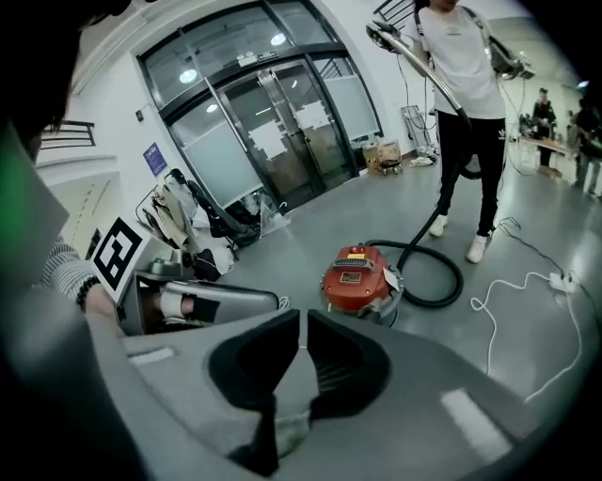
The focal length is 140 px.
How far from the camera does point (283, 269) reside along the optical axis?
1.360 m

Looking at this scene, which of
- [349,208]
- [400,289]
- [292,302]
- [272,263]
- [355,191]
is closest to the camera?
[400,289]

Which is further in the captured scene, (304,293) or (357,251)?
(304,293)

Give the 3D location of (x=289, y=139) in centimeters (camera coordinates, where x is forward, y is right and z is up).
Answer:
(209.9, -21.2, 168.3)

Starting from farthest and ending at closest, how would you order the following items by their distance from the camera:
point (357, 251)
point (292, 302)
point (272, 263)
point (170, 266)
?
point (272, 263)
point (292, 302)
point (357, 251)
point (170, 266)

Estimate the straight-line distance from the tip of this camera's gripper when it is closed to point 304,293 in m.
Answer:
0.979

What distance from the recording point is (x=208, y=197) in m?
1.815

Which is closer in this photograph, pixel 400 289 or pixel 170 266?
pixel 170 266

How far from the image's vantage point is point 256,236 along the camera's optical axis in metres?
2.214

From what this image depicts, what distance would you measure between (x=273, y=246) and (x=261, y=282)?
1.904ft

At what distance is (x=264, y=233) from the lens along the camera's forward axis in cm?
222.3

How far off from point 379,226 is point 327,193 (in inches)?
58.40

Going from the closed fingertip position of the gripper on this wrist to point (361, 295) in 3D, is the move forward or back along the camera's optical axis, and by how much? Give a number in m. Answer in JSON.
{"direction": "forward", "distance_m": 0.255}

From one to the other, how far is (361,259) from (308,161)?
240.5 cm

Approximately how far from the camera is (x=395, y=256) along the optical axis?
921 mm

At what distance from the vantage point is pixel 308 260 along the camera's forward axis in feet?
4.306

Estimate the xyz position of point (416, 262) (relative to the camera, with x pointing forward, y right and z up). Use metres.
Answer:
(0.767, 0.738, -0.150)

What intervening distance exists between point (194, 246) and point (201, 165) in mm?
1334

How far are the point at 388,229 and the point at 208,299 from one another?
4.517 feet

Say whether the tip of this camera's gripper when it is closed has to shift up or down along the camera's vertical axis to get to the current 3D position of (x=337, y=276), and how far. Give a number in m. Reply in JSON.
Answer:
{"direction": "down", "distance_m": 0.072}

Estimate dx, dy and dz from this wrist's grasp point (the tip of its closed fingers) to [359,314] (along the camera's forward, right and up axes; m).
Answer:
(0.268, 0.178, -0.169)

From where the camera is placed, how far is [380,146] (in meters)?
2.074

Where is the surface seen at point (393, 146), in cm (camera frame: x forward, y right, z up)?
(208.7, 170.4, 173.6)

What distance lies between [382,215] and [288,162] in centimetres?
176.7

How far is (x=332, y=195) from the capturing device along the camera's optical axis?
236.3 centimetres

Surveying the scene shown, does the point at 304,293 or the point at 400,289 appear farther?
the point at 304,293

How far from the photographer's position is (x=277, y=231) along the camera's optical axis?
211.1cm
